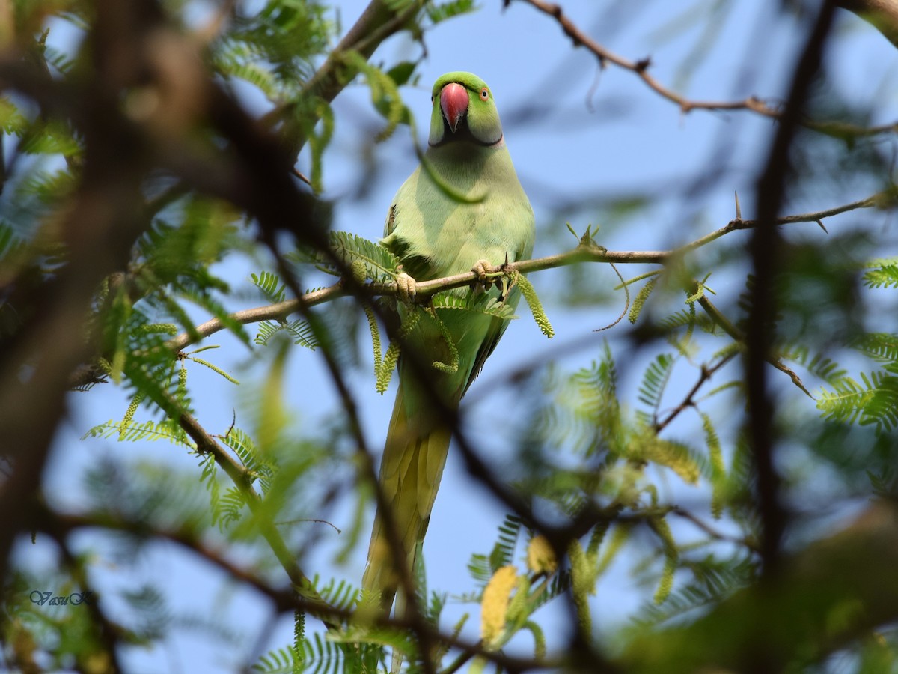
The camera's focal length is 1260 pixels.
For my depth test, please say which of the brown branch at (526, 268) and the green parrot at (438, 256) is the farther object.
green parrot

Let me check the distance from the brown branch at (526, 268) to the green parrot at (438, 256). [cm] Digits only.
20.4

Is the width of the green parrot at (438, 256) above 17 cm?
No

